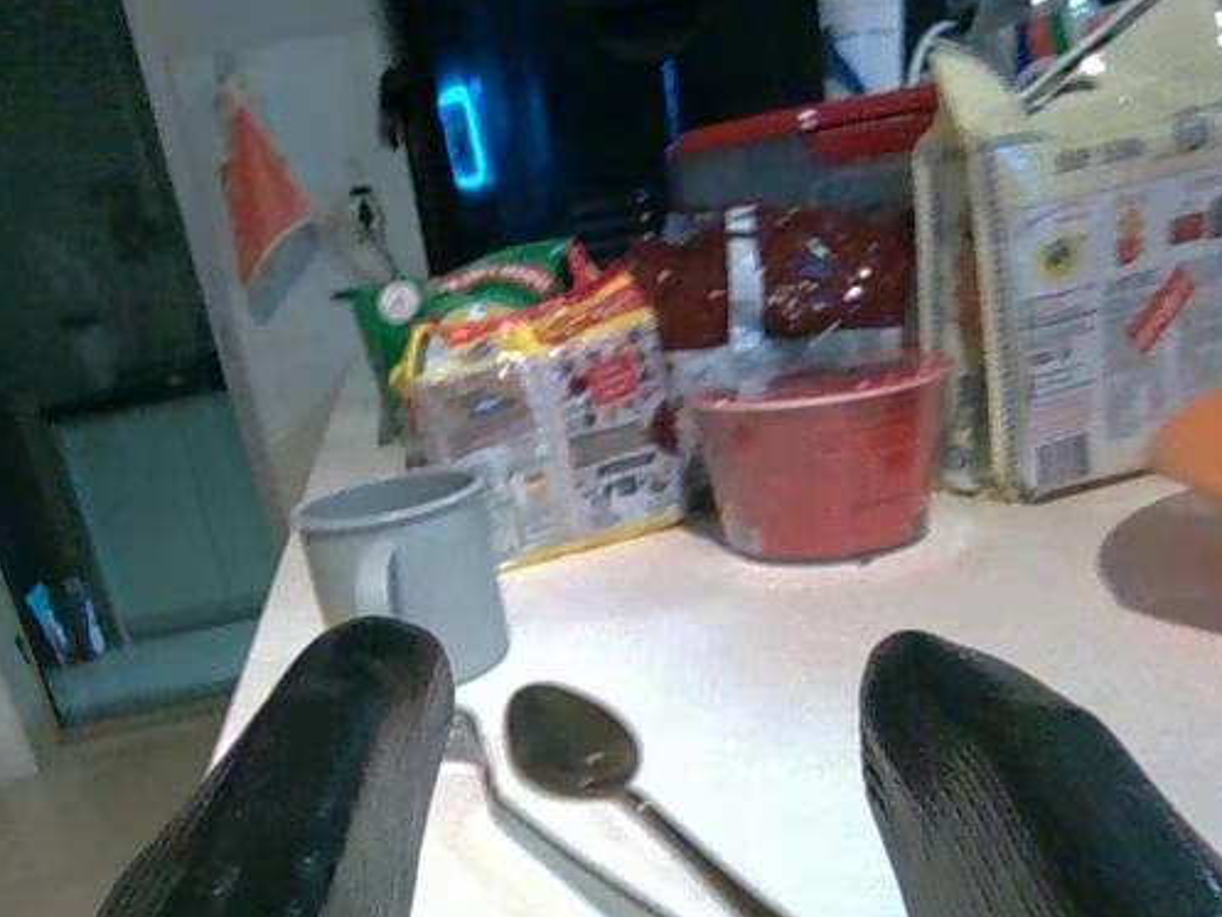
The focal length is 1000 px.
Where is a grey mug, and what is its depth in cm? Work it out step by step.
Location: (399, 547)
Endpoints: (321, 605), (493, 562)
Size in the image = √((493 - 321)² + (605 - 562)²) = 177 px
Physical size ≈ 7.2 cm
Distance from the camera = focal length × physical size / size in the image = 1000 × 7.2 / 177 = 40.7 cm
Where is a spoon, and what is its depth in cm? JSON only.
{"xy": [574, 746], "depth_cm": 32.4}
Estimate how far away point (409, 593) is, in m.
0.389
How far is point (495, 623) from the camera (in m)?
0.423
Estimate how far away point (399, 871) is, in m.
0.084
